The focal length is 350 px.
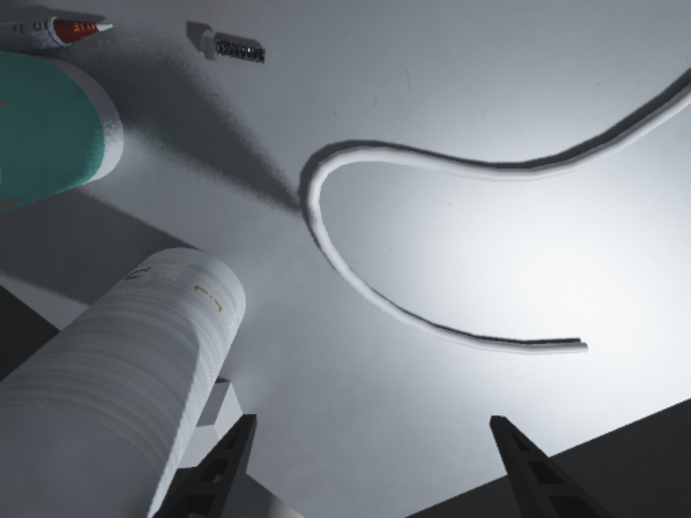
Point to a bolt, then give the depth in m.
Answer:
(230, 49), 0.147 m

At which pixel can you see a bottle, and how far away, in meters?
(118, 393), 0.108 meters

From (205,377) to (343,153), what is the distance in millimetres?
115

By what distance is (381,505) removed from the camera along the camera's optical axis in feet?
0.955

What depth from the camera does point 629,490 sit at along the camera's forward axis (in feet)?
4.238

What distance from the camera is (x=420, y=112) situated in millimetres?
165

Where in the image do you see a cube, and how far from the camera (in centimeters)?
[212, 424], 20.2 centimeters

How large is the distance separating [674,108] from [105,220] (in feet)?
0.914

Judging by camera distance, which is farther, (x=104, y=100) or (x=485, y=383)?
(x=485, y=383)

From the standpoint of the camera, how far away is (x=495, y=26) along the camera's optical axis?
0.494ft

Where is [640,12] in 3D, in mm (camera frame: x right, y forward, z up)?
(124, 149, 104)

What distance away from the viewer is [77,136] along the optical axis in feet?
0.451

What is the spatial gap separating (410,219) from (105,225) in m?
0.161

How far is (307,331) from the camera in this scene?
8.52 inches

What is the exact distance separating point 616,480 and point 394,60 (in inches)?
67.27

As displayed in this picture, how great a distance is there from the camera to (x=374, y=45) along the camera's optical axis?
153 mm

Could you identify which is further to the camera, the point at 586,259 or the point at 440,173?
the point at 586,259

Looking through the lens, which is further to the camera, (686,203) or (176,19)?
(686,203)

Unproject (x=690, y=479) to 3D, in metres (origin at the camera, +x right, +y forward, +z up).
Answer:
(1.238, 1.269, -0.792)

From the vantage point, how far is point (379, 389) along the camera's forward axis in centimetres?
23.7
